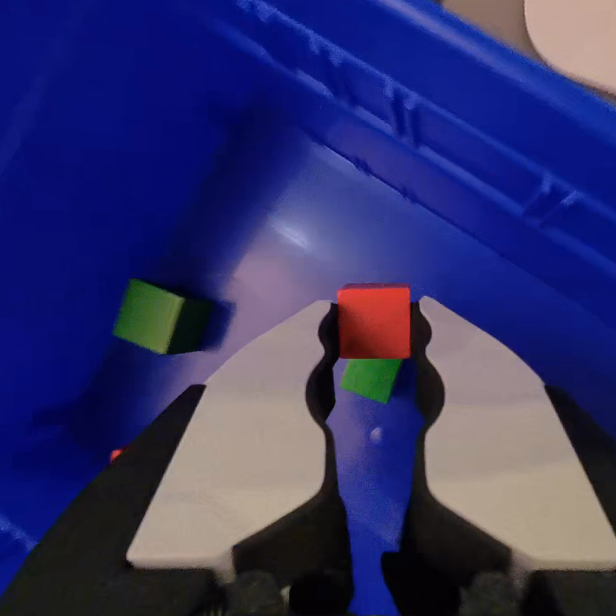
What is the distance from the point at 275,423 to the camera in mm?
84

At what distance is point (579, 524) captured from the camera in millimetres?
59

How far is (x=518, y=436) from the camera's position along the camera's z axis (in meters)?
0.075

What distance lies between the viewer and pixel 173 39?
171 mm

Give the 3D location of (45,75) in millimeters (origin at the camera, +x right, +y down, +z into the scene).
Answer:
(-72, -65, 149)

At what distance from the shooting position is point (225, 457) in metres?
0.078

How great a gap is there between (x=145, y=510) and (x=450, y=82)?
0.103 metres

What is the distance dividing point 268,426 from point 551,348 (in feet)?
0.452

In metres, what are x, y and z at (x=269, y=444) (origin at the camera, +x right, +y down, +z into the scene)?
(-0.006, 0.024, 0.079)

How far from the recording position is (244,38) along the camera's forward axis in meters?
0.157

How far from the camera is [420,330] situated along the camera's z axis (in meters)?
0.116

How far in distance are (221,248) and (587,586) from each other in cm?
18.9

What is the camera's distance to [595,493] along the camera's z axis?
0.063 meters

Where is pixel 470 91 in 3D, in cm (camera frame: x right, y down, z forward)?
(3.7, -4.7, 10.0)

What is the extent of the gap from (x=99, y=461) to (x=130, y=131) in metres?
0.150

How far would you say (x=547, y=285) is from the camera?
0.172 m

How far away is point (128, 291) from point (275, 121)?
0.095 meters
